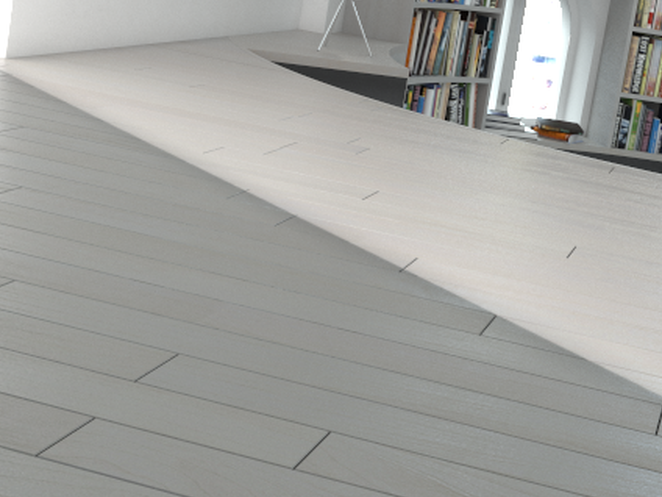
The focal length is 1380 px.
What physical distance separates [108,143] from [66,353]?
144cm

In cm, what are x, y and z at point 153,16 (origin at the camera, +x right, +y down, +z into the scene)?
(-65, -85, 510)

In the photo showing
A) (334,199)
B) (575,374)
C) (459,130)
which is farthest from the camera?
(459,130)

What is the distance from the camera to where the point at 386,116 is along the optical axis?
4254 mm

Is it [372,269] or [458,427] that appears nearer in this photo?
[458,427]

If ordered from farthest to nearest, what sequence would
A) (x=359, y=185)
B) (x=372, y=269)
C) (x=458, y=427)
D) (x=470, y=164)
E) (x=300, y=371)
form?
(x=470, y=164) > (x=359, y=185) > (x=372, y=269) > (x=300, y=371) > (x=458, y=427)

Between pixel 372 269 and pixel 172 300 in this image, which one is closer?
pixel 172 300

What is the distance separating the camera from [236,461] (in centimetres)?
155

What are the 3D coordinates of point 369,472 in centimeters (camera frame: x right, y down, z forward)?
(4, 25, 157)

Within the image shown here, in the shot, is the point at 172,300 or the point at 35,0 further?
the point at 35,0

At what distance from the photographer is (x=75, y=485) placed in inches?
56.6

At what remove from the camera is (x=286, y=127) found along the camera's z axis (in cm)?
376

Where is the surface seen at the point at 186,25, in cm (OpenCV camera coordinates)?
(-56, -87, 539)

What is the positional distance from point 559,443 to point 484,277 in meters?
0.78

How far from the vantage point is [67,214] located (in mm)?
2488

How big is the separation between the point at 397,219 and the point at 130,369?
1158 millimetres

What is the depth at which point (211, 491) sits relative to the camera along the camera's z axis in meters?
1.47

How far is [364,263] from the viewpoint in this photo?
2.46 m

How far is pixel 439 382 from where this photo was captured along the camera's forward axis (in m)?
1.90

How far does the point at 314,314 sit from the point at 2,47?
7.87 feet

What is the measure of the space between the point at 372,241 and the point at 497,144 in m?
1.50

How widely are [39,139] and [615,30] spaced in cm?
558

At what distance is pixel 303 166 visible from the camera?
10.7ft
